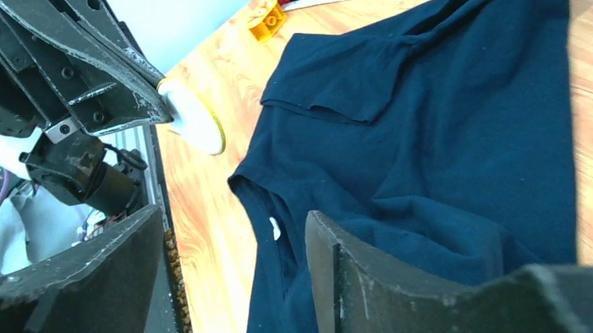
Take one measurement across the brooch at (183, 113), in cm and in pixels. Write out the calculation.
True size ~ 4.2 cm
Endpoints: (159, 85), (219, 154)
Size in pixels = sqrt((219 - 159)**2 + (154 - 85)**2) = 91 px
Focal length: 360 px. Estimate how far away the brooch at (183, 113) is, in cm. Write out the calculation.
Depth = focal length * true size / size in pixels = 360 * 4.2 / 91 = 16.6 cm
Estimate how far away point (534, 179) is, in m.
0.248
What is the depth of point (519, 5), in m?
0.286
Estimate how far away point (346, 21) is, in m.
0.467
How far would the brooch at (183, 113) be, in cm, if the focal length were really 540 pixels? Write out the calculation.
Depth = focal length * true size / size in pixels = 540 * 4.2 / 91 = 24.9 cm
